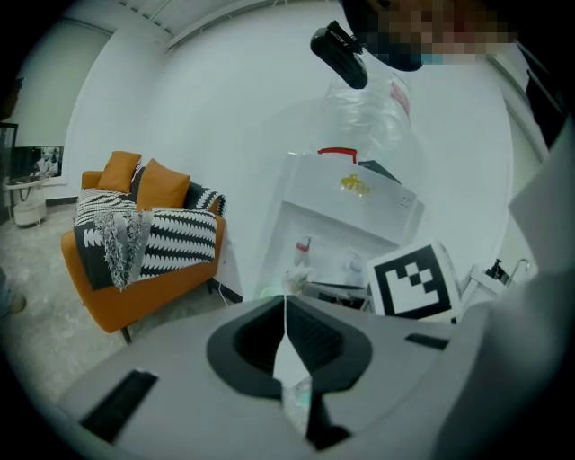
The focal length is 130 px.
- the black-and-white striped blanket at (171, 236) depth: 0.383 metres.
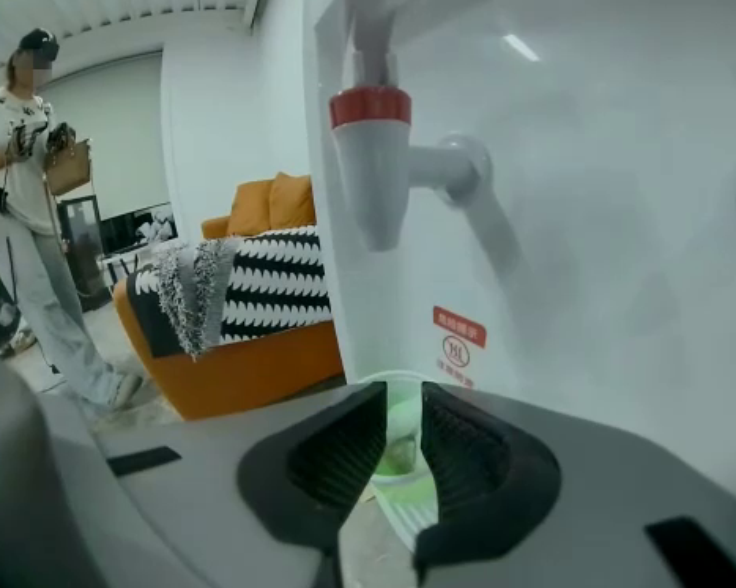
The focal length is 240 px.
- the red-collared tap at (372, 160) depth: 0.055 metres.
